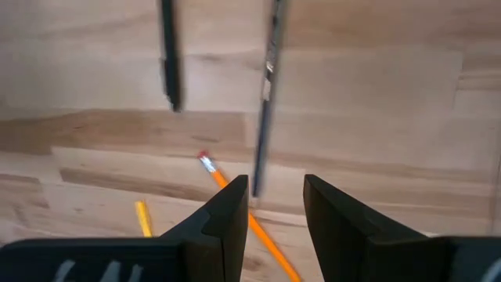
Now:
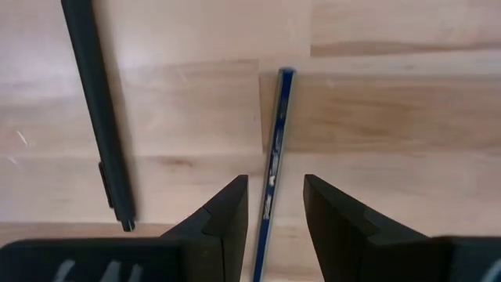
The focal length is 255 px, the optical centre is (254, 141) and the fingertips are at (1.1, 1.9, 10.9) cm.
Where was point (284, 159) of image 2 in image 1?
[280, 53]
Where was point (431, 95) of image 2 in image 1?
out of view
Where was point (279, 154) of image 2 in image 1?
[276, 48]
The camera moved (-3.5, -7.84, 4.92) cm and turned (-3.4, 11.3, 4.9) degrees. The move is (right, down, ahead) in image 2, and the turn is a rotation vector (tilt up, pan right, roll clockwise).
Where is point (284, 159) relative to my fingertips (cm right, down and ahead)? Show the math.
Same point in image 1: (280, 53)
Lens distortion: small
Without the rotation = (280, 53) rotated by (3.4, -11.3, -4.9) degrees = (221, 36)
Shift in y = 36 - 159 = -123 px
Pixels from centre = 36 - 141 = -105 px
Depth = (focal length * move down - pixels from centre * move ahead) / shift = (255 * (-7.84) - (-105) * 4.92) / (-123) = (-1999.2 - (-516.6)) / (-123) = -1482.6 / (-123) = 12.1 cm
Right of the camera = (x - centre x) * depth / focal length = (284 - 254) * 12.1 / 255 = 1.4 cm
Down from the camera = (y - centre y) * depth / focal length = (159 - 141) * 12.1 / 255 = 0.9 cm
Offset = (right, down, depth) - fingertips = (1.4, 0.9, 12.1) - (1.1, 1.9, 10.9) = (0.3, -1.0, 1.2) cm
Between the fingers? maybe
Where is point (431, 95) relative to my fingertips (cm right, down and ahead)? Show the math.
Same point in image 1: out of view, so can't triangulate
Estimated depth ~ 10.6 cm
Right of the camera = (x - centre x) * depth / focal length = (431 - 254) * 10.6 / 255 = 7.4 cm
Down from the camera = (y - centre y) * depth / focal length = (95 - 141) * 10.6 / 255 = -1.9 cm
Offset = (right, down, depth) - fingertips = (7.4, -1.9, 10.6) - (1.1, 1.9, 10.9) = (6.3, -3.8, -0.3) cm
Between the fingers? no
